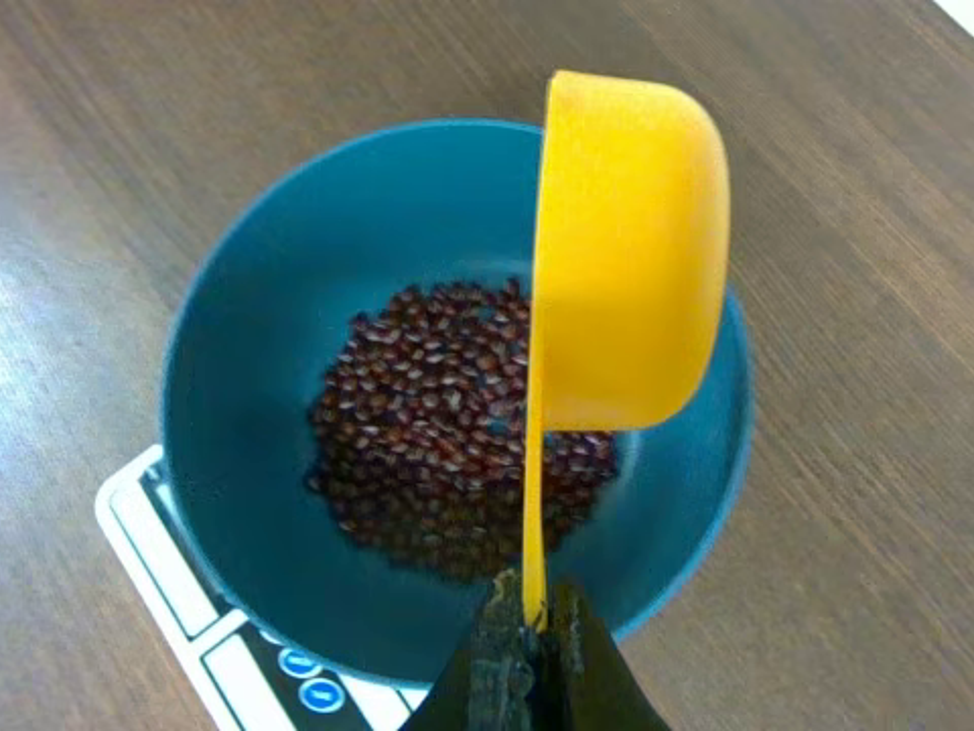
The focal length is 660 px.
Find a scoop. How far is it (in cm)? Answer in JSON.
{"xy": [630, 240], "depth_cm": 9.5}
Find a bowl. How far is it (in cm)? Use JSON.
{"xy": [396, 214], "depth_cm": 23.6}
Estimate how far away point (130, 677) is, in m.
0.256
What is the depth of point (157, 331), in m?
0.297
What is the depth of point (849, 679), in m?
0.265
